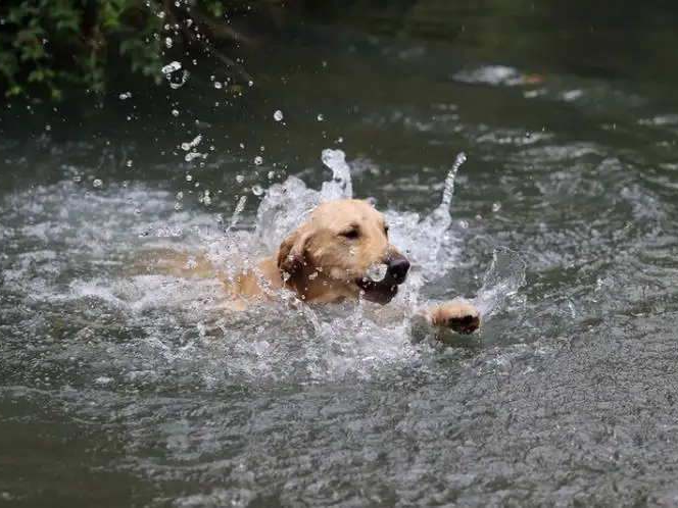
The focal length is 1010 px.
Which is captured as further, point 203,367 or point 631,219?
point 631,219

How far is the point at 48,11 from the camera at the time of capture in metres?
7.74

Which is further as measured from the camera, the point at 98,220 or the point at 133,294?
the point at 98,220

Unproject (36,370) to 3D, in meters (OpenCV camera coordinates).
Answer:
(-1.42, 0.55, 4.83)

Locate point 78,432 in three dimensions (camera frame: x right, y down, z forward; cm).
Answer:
(-108, 74, 426)

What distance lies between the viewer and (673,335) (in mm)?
5078

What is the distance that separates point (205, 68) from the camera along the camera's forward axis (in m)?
9.84

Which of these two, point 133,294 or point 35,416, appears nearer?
point 35,416

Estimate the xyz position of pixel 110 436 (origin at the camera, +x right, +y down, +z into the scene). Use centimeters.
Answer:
(-94, 75, 422)

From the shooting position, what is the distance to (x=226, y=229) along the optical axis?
681 centimetres

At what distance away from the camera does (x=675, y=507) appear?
12.1 ft

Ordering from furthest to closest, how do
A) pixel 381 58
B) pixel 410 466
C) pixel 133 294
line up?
pixel 381 58 → pixel 133 294 → pixel 410 466

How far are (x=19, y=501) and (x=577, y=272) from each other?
11.3ft

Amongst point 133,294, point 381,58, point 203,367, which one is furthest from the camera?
point 381,58

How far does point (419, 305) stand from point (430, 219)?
1.34m

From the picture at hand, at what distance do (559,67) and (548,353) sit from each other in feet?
19.7

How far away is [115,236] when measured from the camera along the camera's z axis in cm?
672

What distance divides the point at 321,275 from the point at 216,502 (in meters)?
1.93

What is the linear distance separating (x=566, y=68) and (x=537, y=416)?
6605 millimetres

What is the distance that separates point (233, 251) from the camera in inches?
246

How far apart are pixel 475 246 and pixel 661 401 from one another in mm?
2252

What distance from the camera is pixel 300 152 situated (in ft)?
26.6

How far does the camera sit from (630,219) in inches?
262
